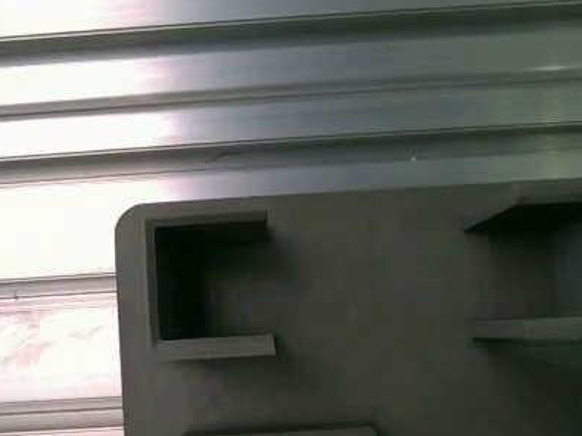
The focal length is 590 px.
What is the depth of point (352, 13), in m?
0.189
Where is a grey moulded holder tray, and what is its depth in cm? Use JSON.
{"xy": [565, 254], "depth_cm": 17.1}
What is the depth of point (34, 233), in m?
0.190
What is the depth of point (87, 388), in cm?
18.8
